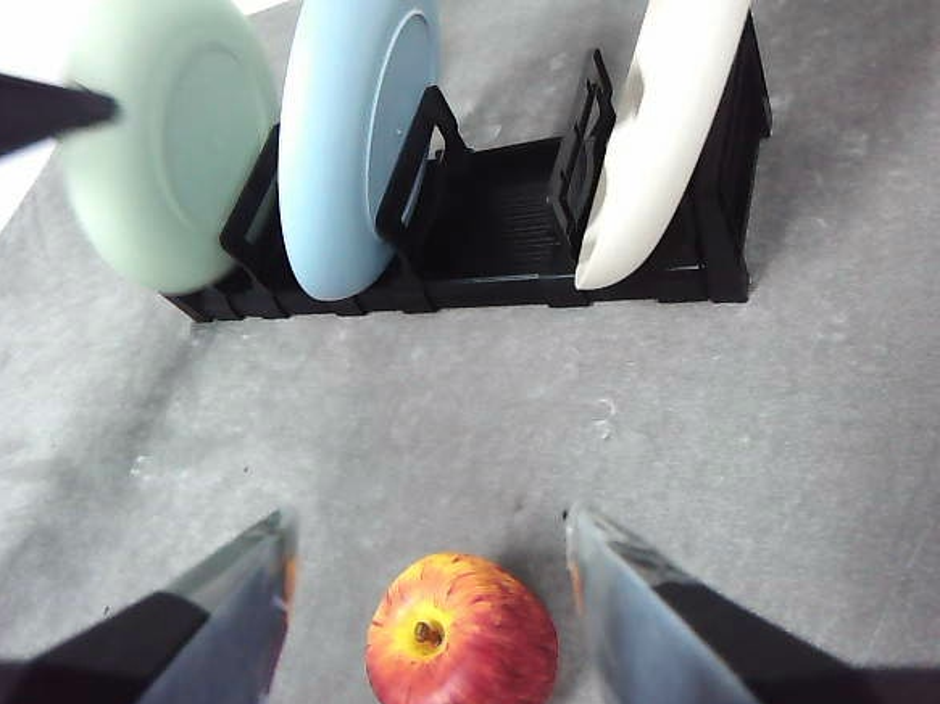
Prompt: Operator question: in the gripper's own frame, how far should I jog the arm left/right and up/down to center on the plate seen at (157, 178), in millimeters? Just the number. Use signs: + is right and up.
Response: (-154, 33)

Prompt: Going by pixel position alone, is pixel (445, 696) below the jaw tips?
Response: yes

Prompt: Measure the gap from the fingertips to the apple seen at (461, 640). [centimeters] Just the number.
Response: 14.6

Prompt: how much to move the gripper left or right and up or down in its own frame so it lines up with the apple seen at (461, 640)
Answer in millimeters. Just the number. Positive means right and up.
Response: (9, -109)

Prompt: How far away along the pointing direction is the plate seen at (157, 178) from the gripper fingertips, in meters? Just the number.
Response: 0.303

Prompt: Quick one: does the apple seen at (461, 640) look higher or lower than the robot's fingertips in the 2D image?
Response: lower

